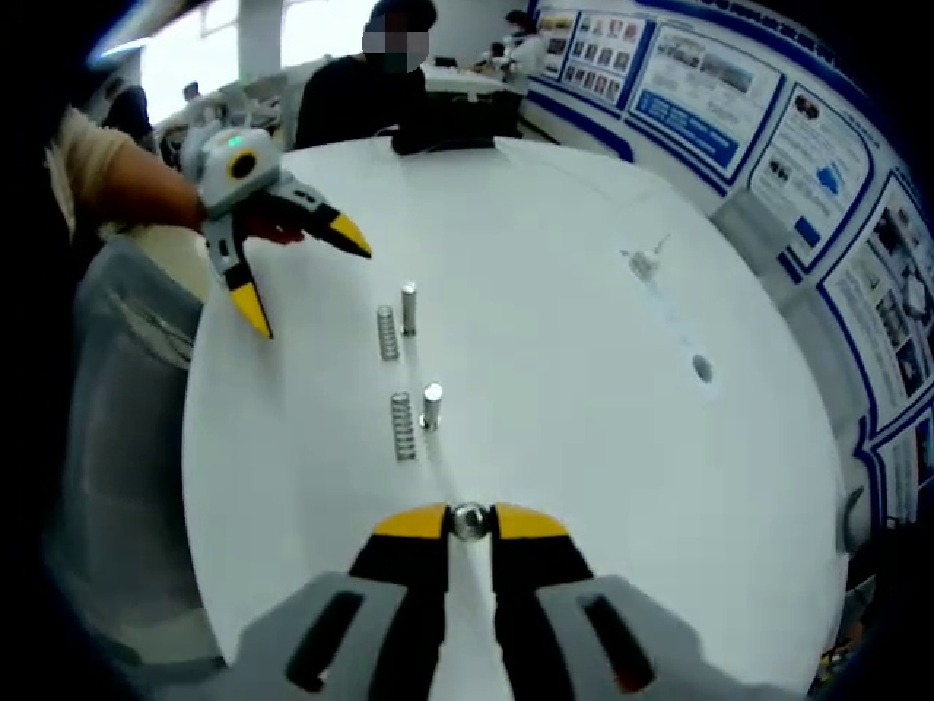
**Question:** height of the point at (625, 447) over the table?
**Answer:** Approximately 0.0 in

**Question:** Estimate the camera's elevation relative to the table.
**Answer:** Approximately 9.2 in

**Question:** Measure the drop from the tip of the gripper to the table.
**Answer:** Approximately 3.8 in

